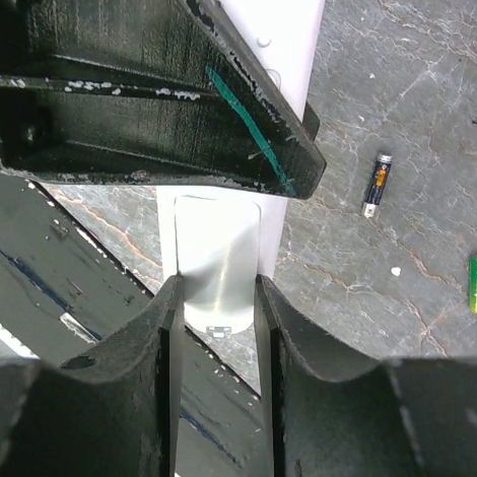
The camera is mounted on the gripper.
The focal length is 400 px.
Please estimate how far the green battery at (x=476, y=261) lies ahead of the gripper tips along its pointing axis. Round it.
8 cm
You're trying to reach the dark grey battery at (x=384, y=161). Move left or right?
right
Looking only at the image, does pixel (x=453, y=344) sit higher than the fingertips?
no
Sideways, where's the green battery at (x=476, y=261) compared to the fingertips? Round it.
right 18 cm
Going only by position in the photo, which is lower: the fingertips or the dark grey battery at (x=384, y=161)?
the fingertips
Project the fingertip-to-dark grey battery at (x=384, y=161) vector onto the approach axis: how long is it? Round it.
12 cm
